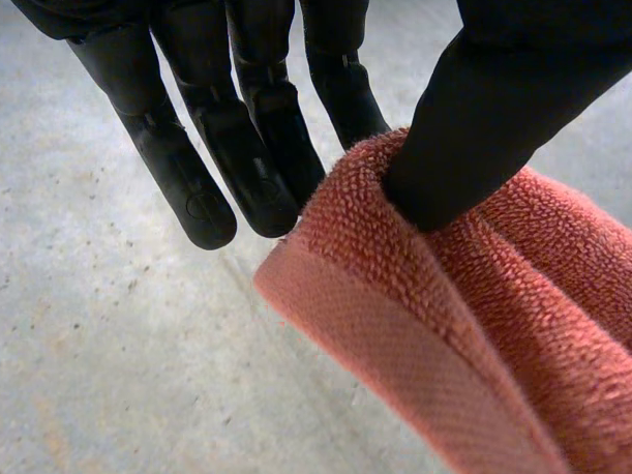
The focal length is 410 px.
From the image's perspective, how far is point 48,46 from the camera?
1014 millimetres

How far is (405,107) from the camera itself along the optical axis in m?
1.113

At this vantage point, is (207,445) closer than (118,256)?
Yes

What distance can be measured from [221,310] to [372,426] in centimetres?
32.1

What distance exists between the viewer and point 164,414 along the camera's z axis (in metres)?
0.607

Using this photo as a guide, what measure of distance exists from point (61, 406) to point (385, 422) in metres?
0.495

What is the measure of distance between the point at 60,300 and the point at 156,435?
27.9 centimetres

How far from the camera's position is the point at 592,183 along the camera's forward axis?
1.124 m

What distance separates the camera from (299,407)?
650 millimetres

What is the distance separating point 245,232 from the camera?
81.8cm

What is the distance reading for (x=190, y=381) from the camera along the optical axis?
64.0 centimetres

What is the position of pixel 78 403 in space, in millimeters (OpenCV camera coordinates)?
(-351, 245, 592)

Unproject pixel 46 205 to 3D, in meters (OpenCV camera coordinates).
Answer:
(-0.510, -0.060, 0.765)

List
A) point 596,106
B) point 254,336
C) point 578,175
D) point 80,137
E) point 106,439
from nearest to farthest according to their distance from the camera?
point 106,439 < point 254,336 < point 80,137 < point 578,175 < point 596,106

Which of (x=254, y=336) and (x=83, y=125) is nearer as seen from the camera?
(x=254, y=336)

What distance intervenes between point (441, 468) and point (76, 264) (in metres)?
0.706

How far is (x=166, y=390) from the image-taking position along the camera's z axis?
62.5cm

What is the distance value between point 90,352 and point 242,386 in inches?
9.64

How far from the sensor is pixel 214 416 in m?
0.618

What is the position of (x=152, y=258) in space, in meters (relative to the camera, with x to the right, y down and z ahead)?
(-0.300, 0.039, 0.746)

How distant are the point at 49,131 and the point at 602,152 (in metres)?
1.482

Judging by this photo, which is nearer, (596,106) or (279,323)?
(279,323)

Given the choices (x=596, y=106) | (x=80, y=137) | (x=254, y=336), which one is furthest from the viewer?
(x=596, y=106)
